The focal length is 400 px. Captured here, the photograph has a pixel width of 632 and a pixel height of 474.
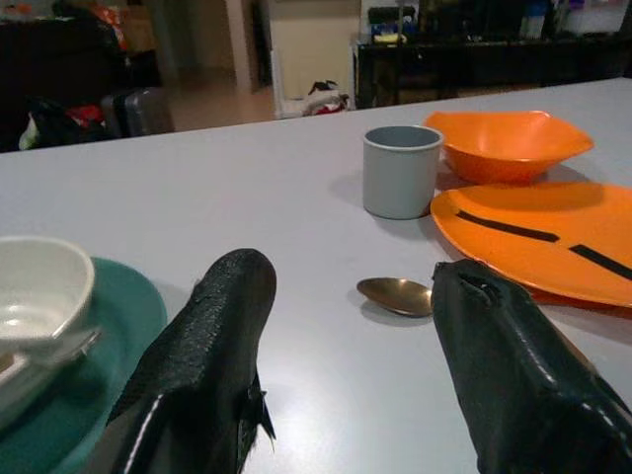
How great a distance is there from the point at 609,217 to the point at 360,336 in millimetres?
301

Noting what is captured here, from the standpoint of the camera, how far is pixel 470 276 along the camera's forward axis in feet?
0.268

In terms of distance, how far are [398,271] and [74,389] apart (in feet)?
0.807

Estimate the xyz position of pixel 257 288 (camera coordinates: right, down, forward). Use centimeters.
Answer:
(-1.3, 1.0, 8.5)

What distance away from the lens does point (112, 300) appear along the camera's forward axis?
289 mm

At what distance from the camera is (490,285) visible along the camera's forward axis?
0.248ft

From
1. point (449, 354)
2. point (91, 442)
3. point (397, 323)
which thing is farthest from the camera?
point (397, 323)

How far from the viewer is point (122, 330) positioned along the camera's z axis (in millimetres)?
267

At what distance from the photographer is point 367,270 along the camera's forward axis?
351mm

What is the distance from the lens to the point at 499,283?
7.5 centimetres

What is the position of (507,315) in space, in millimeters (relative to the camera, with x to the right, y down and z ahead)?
(32, 13, 69)

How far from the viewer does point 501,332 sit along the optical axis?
2.67 inches

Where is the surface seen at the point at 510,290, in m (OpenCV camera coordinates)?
(0.034, 0.009, 0.073)

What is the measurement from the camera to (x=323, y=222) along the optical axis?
425 millimetres

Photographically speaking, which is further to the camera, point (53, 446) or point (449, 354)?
point (53, 446)

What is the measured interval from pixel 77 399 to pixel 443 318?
8.97 inches

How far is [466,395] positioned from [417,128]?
39.7 cm

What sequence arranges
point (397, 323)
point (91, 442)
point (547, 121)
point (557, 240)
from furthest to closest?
point (547, 121) > point (557, 240) > point (397, 323) > point (91, 442)

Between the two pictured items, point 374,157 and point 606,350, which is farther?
point 374,157

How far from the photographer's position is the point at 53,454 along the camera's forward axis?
0.665 feet

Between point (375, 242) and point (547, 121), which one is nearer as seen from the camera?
point (375, 242)

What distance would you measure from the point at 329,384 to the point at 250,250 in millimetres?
184

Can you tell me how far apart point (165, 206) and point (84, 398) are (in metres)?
0.279
